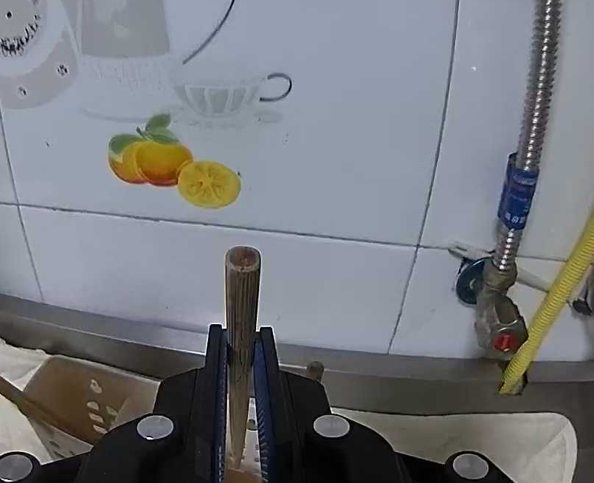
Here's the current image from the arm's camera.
What distance separates the point at (214, 320) from the camera?
1. 38.6 cm 2. 55.6 cm 3. 18.7 cm 4. 26.9 cm
1
Quick one: how much further out is the point at (528, 294) than the point at (264, 388)?
1. 24.7 cm 2. 15.2 cm 3. 9.3 cm
1
Which is the far one, the point at (384, 30) or the point at (57, 260)?
1. the point at (384, 30) 2. the point at (57, 260)
2
